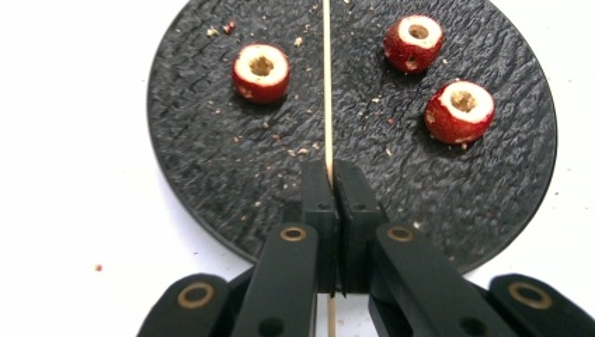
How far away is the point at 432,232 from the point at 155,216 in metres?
0.131

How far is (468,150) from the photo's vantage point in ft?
0.510

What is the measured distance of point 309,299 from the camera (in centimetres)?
5.3

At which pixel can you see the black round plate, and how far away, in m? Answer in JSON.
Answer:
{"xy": [505, 204], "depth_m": 0.138}

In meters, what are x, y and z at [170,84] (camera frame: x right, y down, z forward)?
(-0.064, -0.042, 0.153)

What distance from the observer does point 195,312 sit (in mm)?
53

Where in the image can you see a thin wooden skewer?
[326, 84]

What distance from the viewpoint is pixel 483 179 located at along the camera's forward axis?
147 mm

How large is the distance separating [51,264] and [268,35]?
16.1 cm

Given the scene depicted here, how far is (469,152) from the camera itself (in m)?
0.155

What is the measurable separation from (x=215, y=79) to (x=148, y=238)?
87 millimetres

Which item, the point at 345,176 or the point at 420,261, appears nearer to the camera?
the point at 420,261

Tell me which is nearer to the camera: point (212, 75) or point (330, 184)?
point (330, 184)

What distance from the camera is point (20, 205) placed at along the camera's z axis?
0.148 meters

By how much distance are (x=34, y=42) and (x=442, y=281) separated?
24.9cm

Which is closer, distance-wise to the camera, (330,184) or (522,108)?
(330,184)

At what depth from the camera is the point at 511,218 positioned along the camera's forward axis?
0.440 feet

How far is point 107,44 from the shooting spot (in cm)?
18.8

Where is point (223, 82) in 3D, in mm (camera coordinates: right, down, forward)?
(-40, -47, 164)
